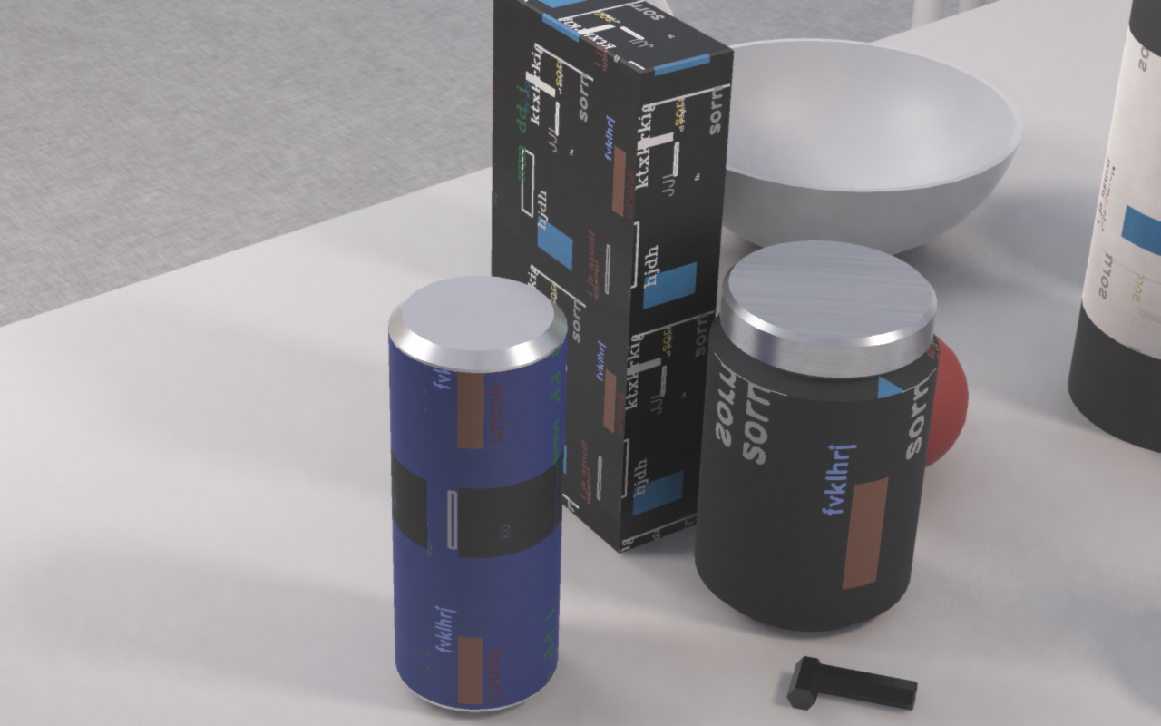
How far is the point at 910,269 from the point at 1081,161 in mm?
379

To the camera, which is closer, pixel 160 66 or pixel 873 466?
pixel 873 466

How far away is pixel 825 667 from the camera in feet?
2.269

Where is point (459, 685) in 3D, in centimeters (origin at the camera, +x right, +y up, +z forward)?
(-3.8, -10.1, 66.9)

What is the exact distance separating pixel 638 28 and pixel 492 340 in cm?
13.4

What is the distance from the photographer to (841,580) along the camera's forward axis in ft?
2.308

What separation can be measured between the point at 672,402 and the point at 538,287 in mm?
64

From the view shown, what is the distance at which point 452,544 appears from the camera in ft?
2.106

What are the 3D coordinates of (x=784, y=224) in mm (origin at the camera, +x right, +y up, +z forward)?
(86, 58, 903)

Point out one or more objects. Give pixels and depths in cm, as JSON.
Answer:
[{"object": "hex key", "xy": [847, 686], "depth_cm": 68.7}, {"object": "bowl", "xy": [859, 143], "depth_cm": 102.0}]

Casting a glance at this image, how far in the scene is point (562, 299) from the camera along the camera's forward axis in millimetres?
739

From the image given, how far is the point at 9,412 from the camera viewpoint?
2.705ft

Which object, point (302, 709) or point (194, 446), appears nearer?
point (302, 709)

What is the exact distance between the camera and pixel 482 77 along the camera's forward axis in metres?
2.770

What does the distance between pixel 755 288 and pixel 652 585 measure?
119 millimetres

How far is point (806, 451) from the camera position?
67.7cm

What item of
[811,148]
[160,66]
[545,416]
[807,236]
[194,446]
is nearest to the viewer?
[545,416]

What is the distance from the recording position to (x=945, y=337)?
89.5 cm
